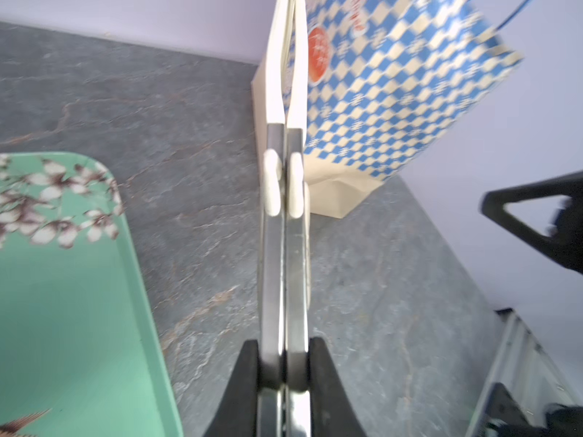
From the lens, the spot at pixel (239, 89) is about 18.3 inches away.
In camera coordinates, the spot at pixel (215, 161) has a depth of 13.9 inches.
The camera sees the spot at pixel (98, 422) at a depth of 6.9 inches.
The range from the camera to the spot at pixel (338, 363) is 11.9 inches.
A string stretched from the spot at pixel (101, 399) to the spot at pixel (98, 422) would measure 0.5 inches.
